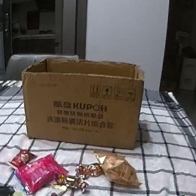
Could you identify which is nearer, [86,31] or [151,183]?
[151,183]

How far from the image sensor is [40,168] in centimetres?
30.8

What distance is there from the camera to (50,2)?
352.9cm

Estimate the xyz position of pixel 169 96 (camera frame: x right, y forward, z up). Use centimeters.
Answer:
(27.2, 75.4, 1.2)

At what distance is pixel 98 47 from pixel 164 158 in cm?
126.2

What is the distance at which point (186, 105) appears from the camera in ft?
9.180

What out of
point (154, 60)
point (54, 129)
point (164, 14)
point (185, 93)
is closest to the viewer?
point (54, 129)

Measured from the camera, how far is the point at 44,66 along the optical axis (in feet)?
1.634

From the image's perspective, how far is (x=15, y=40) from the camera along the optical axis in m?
3.507

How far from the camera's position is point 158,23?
1.418 metres

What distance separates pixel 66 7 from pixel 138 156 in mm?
1552

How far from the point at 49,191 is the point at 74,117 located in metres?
0.157

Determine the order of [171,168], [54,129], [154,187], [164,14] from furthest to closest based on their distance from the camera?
1. [164,14]
2. [54,129]
3. [171,168]
4. [154,187]

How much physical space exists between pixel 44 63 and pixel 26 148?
0.703ft

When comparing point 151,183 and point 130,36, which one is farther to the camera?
point 130,36

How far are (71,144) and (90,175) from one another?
0.105 metres

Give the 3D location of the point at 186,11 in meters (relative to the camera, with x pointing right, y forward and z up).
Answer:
(1.571, 3.256, 1.632)

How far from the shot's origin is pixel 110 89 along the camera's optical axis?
14.42 inches

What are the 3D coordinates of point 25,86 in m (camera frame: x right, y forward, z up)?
(-0.139, 0.382, 0.025)

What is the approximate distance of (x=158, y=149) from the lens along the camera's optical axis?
416mm

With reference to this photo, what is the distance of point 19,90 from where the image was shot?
0.750 meters

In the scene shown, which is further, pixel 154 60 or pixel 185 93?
pixel 185 93

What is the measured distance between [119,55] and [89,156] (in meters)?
1.249
